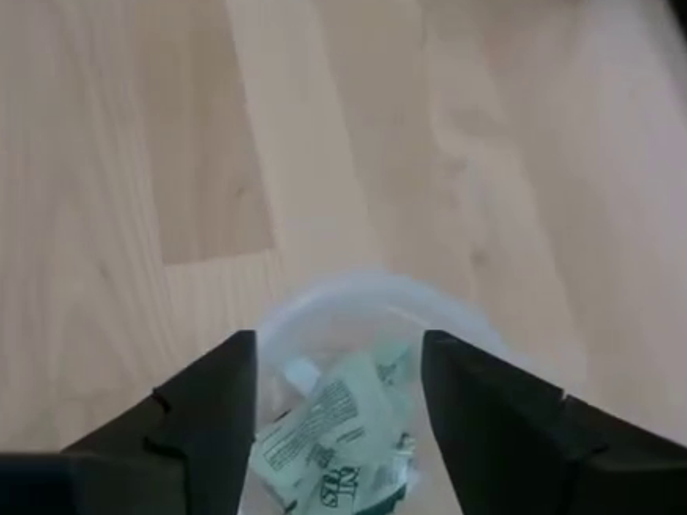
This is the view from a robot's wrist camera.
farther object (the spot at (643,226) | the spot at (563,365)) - the spot at (643,226)
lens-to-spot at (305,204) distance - 22.4 cm
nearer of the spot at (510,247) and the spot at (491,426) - the spot at (491,426)
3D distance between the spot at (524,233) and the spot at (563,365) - 6.5 cm
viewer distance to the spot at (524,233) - 26.1 cm
